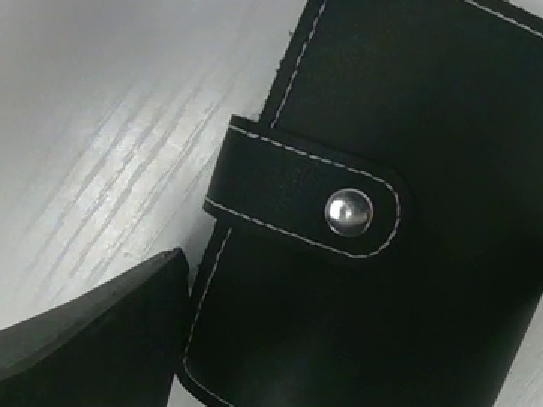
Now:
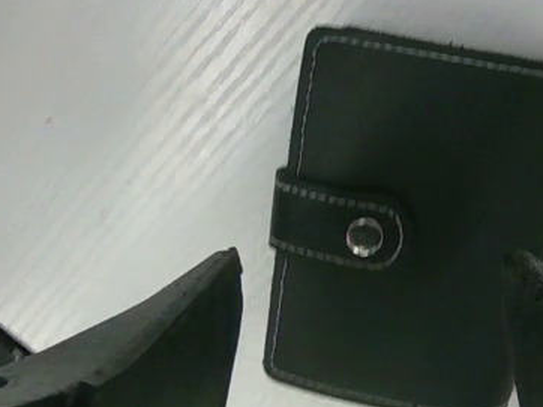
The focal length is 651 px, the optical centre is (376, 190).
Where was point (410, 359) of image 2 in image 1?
moved
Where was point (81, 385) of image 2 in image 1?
on the gripper
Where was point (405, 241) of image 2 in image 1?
moved
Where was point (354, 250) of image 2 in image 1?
moved
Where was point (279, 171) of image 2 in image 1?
moved
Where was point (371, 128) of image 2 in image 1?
moved
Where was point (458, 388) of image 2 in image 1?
moved
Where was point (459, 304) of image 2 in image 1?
moved
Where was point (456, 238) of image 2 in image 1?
moved
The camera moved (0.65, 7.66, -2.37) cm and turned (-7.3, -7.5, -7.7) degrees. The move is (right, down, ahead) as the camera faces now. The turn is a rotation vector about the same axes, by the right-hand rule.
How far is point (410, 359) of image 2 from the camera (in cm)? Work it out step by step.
In image 1: it moved, so can't triangulate
Estimated depth ~ 18.4 cm
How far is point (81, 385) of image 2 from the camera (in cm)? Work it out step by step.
In image 1: it moves with the camera, so can't triangulate
Estimated depth ~ 7.4 cm
